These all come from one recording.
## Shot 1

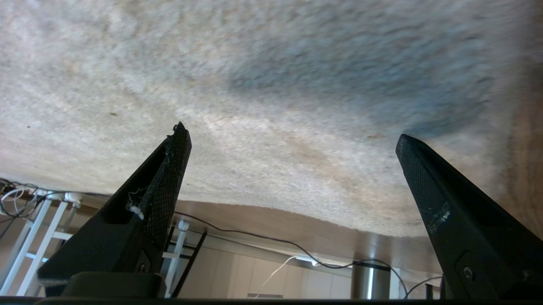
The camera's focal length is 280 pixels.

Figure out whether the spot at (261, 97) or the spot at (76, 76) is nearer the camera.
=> The spot at (261, 97)
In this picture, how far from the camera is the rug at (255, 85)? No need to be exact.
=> 121 millimeters
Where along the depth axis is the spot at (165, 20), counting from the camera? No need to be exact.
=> 102 millimeters
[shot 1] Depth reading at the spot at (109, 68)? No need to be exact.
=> 134 millimeters
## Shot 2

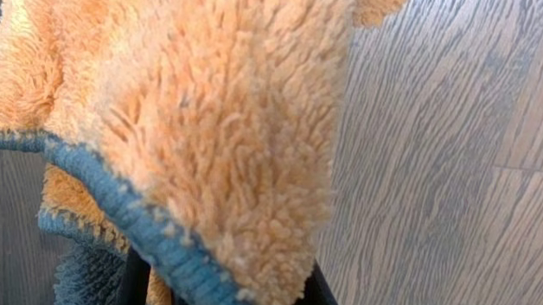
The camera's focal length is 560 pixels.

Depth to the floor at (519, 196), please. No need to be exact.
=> 457 millimeters
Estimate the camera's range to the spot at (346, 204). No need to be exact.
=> 446 millimeters
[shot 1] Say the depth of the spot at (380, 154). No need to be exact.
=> 145 millimeters
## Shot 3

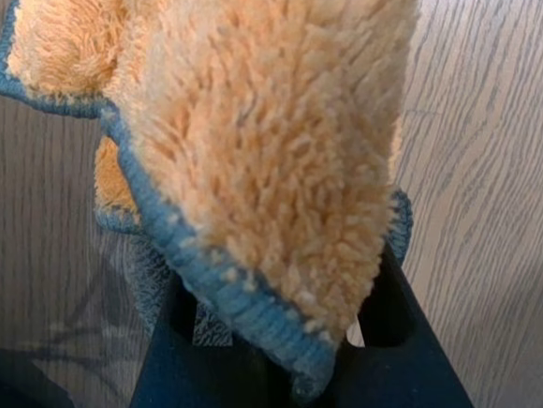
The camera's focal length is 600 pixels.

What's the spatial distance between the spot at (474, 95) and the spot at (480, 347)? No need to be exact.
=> 224 millimeters
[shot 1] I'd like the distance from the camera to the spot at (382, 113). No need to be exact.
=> 112 millimeters
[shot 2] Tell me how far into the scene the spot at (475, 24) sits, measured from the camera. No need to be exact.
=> 405 millimeters
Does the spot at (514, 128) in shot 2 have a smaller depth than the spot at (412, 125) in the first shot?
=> No
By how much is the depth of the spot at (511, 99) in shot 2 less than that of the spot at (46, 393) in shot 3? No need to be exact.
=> 106 millimeters
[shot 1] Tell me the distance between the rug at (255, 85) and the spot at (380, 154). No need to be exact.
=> 74 millimeters
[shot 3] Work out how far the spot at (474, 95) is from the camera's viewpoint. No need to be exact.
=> 412 millimeters
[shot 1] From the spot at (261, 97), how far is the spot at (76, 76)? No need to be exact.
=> 108 millimeters
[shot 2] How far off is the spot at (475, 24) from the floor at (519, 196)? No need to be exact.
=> 139 millimeters
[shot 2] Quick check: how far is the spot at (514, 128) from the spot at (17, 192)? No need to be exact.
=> 378 millimeters
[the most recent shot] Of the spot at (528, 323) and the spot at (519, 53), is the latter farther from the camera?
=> No
